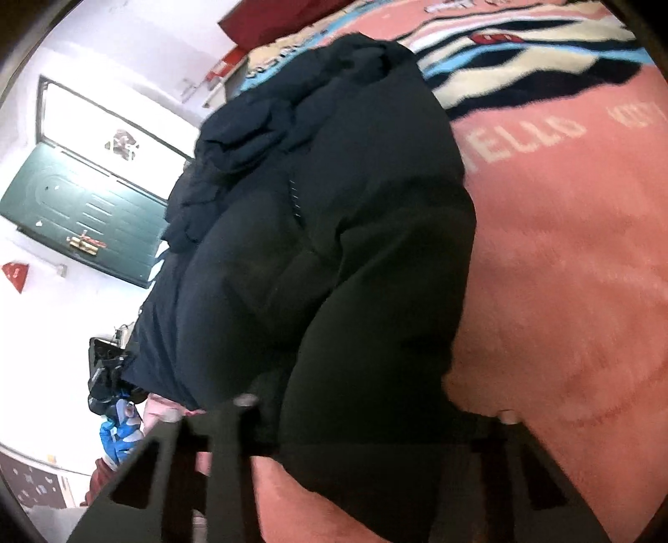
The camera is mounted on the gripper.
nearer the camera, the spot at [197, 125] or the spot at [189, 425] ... the spot at [189, 425]
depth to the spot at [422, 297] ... 85 mm
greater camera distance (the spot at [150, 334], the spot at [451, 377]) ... the spot at [150, 334]
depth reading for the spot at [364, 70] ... 185 mm
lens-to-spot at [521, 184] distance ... 89 mm
